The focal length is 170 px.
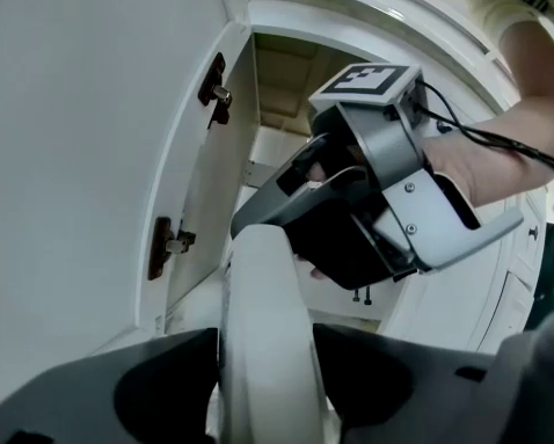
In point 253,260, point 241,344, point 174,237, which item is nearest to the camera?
point 241,344

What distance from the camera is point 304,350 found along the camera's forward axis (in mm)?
63

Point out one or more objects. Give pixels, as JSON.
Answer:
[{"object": "white container", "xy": [267, 290]}, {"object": "open door", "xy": [57, 151]}]

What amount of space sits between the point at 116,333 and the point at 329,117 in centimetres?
22.8

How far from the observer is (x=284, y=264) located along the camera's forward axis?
9.4 centimetres

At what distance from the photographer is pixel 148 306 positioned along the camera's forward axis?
0.447 ft

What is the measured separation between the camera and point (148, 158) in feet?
0.363

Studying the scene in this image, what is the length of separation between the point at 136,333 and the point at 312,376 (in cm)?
16.7

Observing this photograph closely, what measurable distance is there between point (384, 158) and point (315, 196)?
0.044 m

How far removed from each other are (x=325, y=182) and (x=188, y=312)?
0.279 metres

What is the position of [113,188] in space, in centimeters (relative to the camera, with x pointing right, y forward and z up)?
(-10.2, 8.4, 2.4)

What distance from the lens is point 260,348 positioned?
0.202 feet

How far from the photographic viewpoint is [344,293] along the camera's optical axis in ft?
2.114

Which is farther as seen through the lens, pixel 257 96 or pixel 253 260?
pixel 257 96

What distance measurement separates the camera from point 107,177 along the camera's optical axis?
7.7 cm

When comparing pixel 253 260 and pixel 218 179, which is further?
pixel 218 179

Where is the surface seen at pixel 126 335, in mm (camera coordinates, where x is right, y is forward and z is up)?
(-134, 105, -99)

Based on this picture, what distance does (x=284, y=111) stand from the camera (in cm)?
50.9
